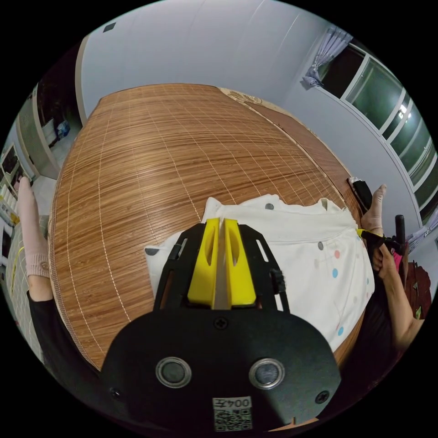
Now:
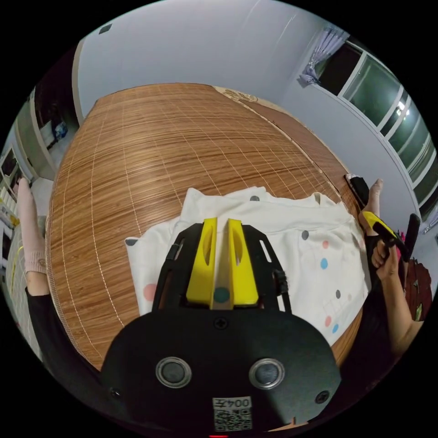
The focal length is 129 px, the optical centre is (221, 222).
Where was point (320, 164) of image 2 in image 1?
[324, 168]
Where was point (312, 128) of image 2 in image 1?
[315, 131]
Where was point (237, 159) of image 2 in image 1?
[247, 164]
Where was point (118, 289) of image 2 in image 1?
[132, 297]
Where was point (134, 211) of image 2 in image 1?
[146, 215]
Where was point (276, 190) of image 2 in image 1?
[285, 195]
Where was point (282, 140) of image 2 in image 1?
[288, 144]
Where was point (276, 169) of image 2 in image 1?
[284, 174]
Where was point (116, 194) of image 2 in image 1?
[126, 196]
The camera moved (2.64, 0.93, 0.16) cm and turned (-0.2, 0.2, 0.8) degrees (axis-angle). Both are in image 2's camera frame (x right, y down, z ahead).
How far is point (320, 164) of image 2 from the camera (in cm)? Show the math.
In image 1: (324, 168)
Lens distortion: too large to triangulate
Depth: about 58.3 cm
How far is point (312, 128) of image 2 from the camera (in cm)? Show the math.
In image 1: (315, 131)
Lens distortion: too large to triangulate
Depth: about 111.7 cm
